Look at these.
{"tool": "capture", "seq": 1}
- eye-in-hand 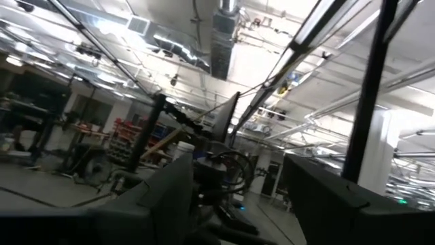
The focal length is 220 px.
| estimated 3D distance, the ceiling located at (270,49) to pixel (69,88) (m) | 3.18 |
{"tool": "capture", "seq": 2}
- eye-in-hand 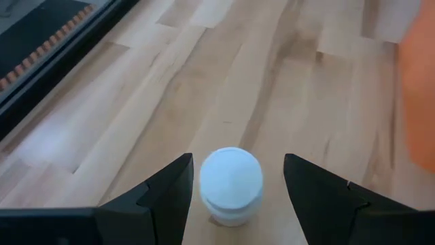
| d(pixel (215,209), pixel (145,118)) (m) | 0.14 |
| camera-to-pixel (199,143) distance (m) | 0.21 |
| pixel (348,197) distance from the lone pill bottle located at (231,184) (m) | 0.07 |
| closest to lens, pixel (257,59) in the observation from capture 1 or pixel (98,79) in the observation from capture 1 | pixel (257,59) in the observation from capture 1 |
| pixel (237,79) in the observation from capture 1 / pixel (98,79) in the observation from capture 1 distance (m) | 3.27 |
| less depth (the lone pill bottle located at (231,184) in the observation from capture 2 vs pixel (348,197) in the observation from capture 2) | pixel (348,197) in the observation from capture 2 |
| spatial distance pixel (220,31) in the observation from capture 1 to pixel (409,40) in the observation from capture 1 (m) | 1.99 |
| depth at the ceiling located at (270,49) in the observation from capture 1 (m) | 2.92 |
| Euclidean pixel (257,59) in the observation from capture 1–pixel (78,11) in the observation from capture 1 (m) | 2.78 |
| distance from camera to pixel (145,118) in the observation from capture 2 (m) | 0.23 |
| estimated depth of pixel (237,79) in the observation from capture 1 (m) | 4.21 |
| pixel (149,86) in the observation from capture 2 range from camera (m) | 0.25 |
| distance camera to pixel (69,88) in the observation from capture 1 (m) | 3.50 |
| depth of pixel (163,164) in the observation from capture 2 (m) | 0.21 |
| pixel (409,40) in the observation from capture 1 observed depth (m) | 2.21 |
